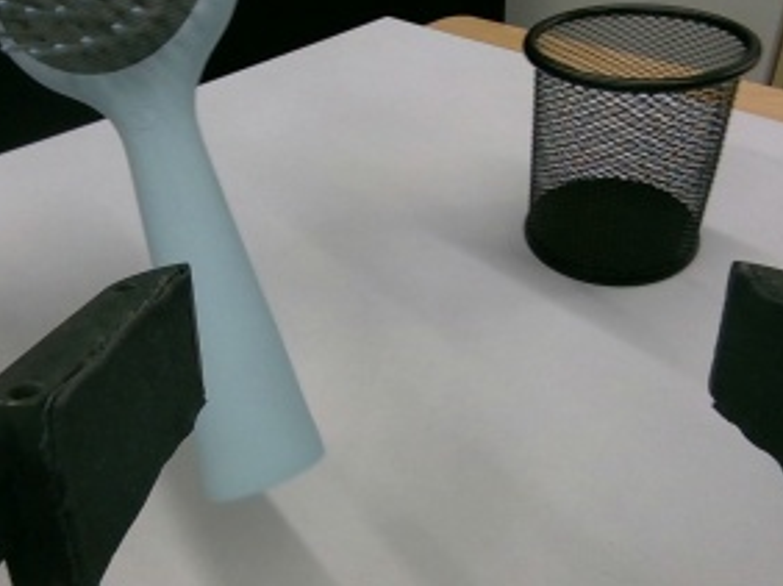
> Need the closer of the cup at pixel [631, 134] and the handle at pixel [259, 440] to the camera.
the handle
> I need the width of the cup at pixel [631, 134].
7.3 centimeters
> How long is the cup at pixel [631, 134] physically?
12.3 centimeters
